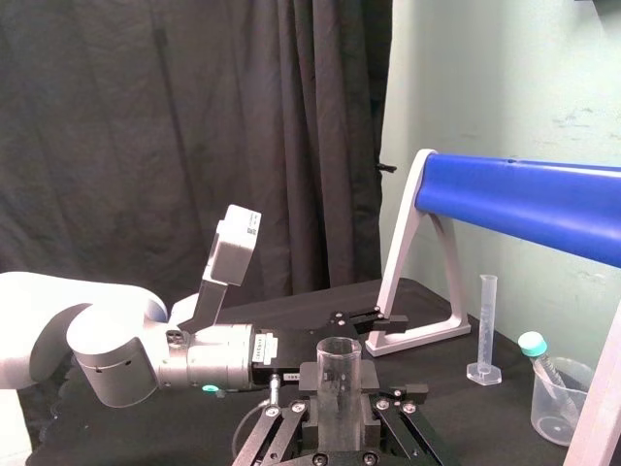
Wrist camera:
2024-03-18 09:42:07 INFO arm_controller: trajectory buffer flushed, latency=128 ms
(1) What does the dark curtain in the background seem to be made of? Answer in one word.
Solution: Fabric
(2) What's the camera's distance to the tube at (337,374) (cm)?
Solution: 14.5 cm
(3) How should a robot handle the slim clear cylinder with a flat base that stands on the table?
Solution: Grip gently and keep it upright
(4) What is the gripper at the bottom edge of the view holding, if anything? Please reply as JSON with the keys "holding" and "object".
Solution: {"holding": true, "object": "clear cylindrical tube"}
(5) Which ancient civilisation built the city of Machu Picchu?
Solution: Machu Picchu was built by the Inca civilisation.
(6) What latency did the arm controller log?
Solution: 128 ms
